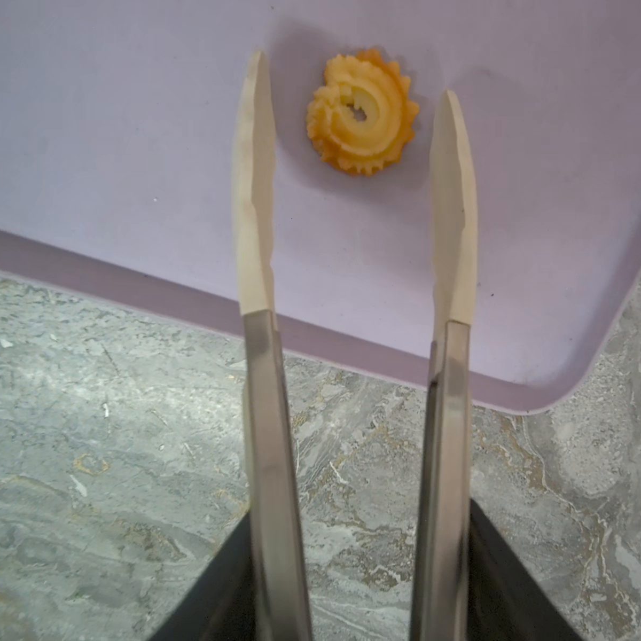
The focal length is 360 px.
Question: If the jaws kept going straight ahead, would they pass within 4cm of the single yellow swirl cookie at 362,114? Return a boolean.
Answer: False

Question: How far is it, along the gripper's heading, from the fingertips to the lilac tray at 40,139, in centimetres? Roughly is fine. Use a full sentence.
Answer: The approach depth from the fingertips to the lilac tray at 40,139 is about 8cm.

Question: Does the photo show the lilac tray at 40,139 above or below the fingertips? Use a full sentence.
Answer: The lilac tray at 40,139 appears above the fingertips in the photo.

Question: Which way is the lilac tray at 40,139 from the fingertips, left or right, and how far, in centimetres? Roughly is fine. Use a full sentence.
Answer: The horizontal offset in the image from the tool tip to the lilac tray at 40,139 is 12cm left.

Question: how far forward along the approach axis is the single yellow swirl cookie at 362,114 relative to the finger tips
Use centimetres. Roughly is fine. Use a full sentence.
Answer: The approach-axis offset between the TCP and the single yellow swirl cookie at 362,114 is 9cm.

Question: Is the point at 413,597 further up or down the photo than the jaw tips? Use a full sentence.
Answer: In the photo, the point at 413,597 appears further down.

